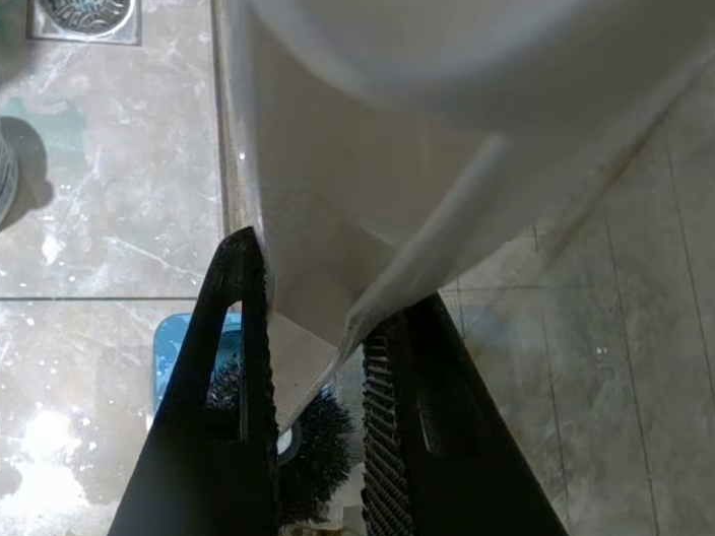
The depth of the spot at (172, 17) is 23.4 in.
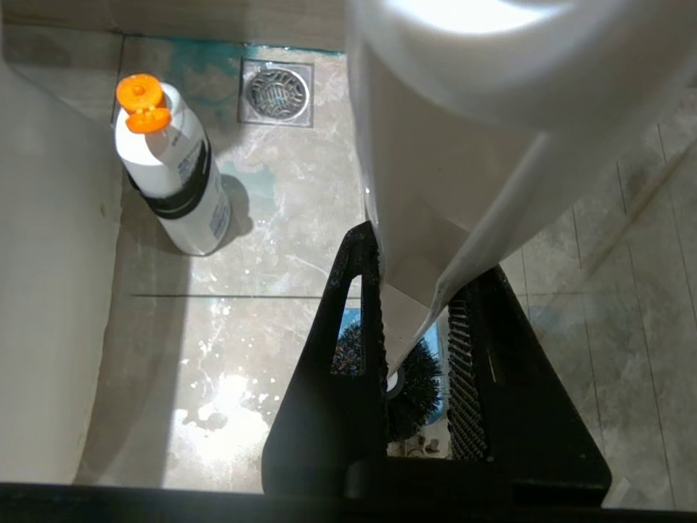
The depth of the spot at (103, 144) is 21.2 in.
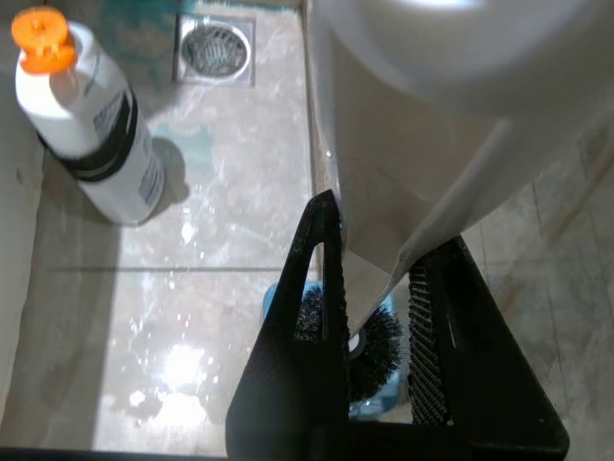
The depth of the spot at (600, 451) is 19.3 in.
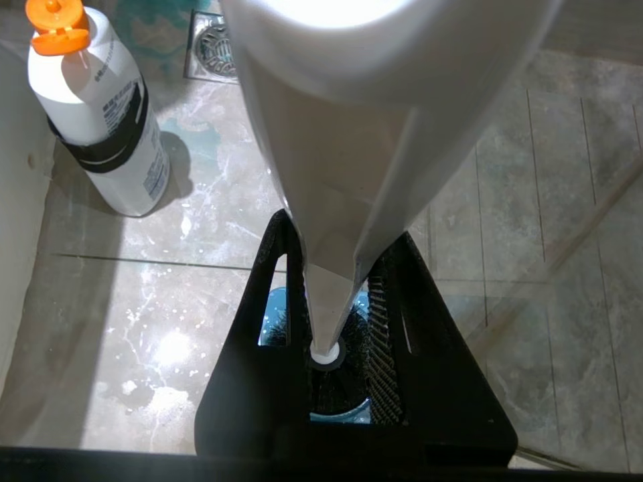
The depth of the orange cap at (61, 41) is 8.7 in.
